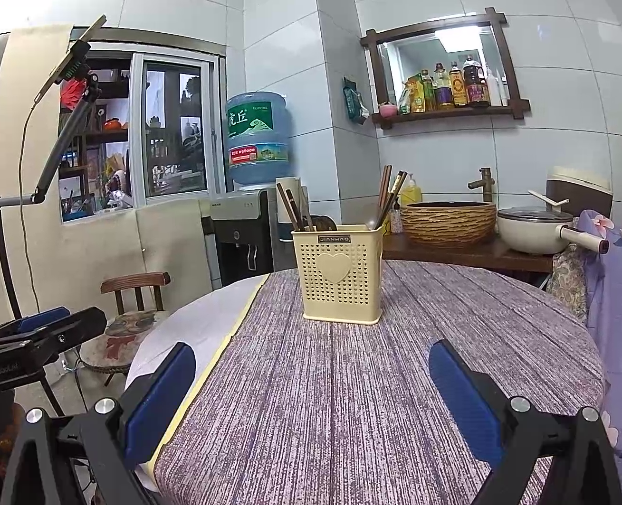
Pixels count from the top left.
Input: Report the depth value at the utensil holder at <338, 274>.
Output: 45.9 centimeters
Input: Could you estimate how far point <465, 156> is from the camera?
Output: 114.2 centimeters
Input: If you measured from the camera, would point <280, 374> or point <233, 262> be closer?
Output: point <280, 374>
Input: How far does point <101, 382> lie from the point of view of this shot?
Output: 72.0 centimeters
Input: How far do you reckon point <112, 266> is from the utensil holder at <338, 274>?
Output: 88.2 centimeters
Input: Out of point <309, 81> and point <112, 266>, which is closer in?
Output: point <112, 266>
Input: Are the camera and point <215, 270> separated by more than 80 centimeters? True or false?
Output: true
